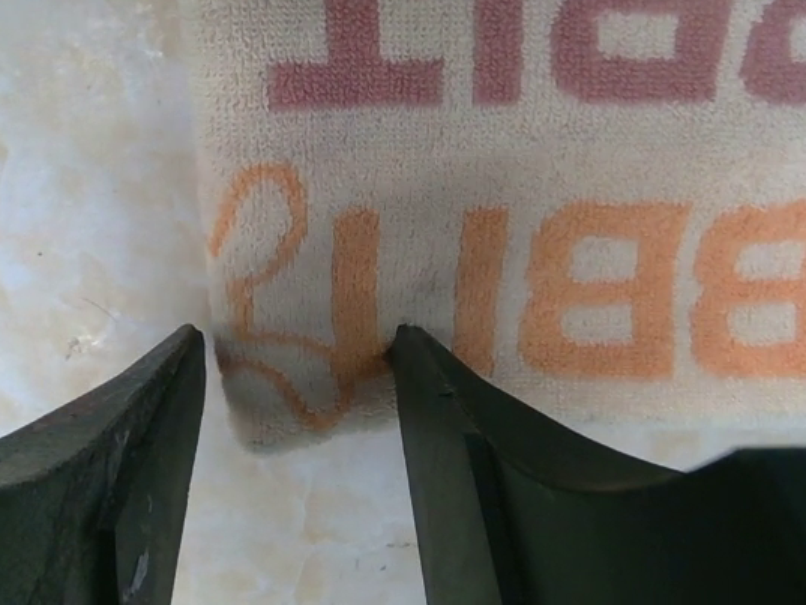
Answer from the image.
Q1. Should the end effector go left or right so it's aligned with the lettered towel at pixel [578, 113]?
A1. right

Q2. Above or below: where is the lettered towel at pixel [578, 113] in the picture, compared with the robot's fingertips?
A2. above

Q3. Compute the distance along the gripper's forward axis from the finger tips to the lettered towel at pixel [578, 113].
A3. about 0.024 m

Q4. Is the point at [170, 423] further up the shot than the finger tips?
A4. no

